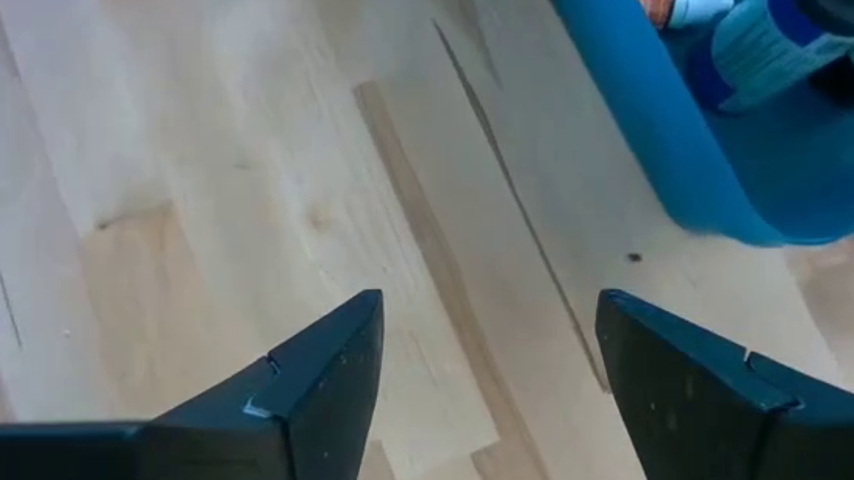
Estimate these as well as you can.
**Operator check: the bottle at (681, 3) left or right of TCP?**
Right

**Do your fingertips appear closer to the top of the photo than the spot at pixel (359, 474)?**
Yes

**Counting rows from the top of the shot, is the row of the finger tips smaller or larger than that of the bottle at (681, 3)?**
Larger

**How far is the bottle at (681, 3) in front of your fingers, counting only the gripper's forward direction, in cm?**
12.8 centimetres

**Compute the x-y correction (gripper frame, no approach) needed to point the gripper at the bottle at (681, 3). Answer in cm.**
Right: 8.0 centimetres, up: 7.1 centimetres

